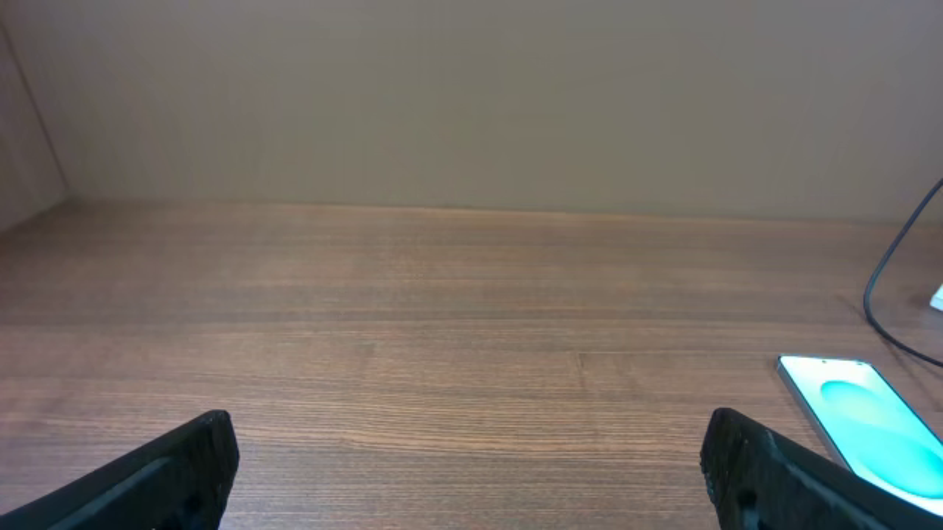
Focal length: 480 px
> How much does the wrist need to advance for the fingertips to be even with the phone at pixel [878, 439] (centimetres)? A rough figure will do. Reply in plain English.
The remaining forward travel before the fingers are even with the phone at pixel [878, 439] is 16 cm.
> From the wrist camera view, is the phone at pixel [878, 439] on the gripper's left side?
no
